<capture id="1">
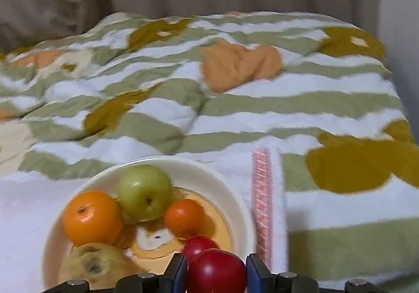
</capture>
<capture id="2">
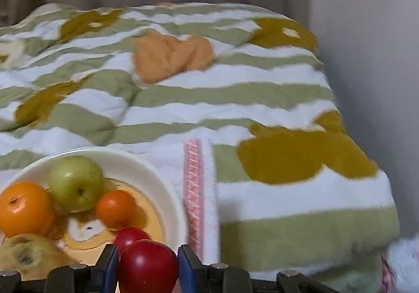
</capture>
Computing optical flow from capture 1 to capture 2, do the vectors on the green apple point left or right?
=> Left.
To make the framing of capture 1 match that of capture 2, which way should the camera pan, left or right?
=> Right.
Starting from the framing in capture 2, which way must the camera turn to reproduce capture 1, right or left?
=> Left.
